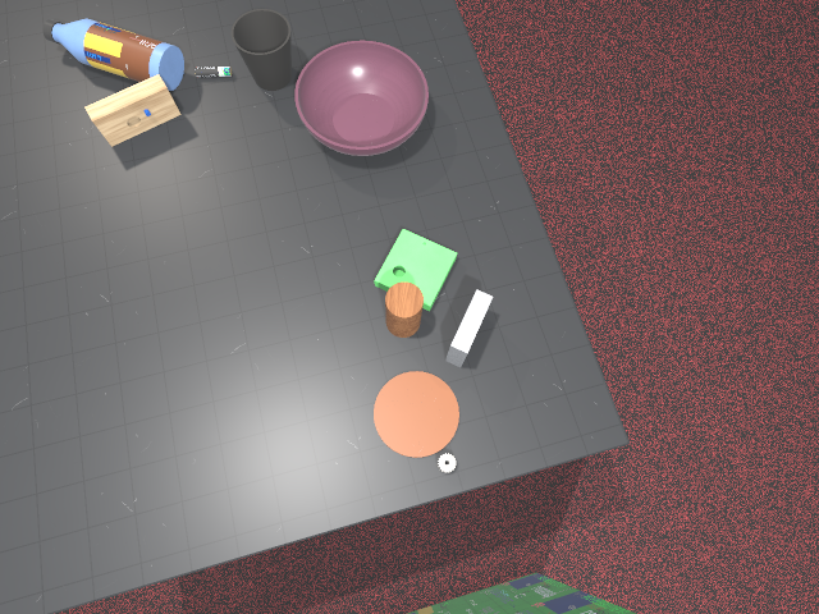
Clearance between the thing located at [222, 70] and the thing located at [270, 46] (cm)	3.0 centimeters
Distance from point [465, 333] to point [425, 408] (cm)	10.9 centimeters
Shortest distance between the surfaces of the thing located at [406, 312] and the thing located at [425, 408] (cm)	4.5 centimeters
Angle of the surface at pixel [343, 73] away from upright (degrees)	46°
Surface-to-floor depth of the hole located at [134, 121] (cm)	0.9 centimeters
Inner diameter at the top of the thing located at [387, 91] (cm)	17.4 centimeters
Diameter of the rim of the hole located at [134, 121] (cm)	1.9 centimeters
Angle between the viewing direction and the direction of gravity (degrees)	20°
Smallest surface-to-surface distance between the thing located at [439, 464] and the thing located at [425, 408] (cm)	0.6 centimeters
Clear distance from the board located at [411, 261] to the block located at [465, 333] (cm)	4.4 centimeters
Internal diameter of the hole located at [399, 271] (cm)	1.6 centimeters
